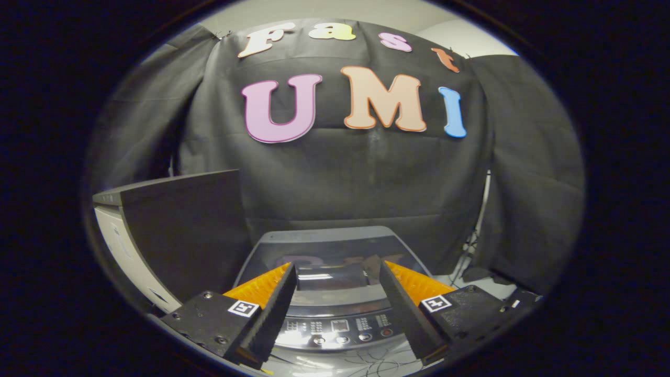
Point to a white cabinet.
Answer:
[122, 251]

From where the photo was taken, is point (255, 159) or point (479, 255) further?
point (479, 255)

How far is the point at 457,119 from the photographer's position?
576 mm

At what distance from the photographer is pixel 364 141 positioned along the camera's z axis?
1.776ft

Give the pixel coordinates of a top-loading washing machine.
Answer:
(335, 314)

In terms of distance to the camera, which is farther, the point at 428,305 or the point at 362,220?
the point at 362,220

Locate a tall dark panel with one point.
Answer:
(183,230)

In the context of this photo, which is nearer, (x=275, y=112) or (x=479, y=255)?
(x=275, y=112)

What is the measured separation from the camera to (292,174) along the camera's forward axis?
0.532 metres

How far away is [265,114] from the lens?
47.1 cm

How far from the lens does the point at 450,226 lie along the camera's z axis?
2.314 feet

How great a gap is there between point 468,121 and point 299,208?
900mm

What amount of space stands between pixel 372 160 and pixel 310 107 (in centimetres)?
29.3

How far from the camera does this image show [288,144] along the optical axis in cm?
50.8

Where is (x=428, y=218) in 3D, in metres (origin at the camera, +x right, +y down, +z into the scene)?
(0.382, 0.114, 0.662)

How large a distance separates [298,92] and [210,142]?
0.361 meters

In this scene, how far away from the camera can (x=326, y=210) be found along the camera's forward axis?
581 millimetres

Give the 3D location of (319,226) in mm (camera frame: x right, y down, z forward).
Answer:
(-70, 128, 594)

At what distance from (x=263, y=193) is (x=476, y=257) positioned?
1319 mm

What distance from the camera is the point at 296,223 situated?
57.9cm
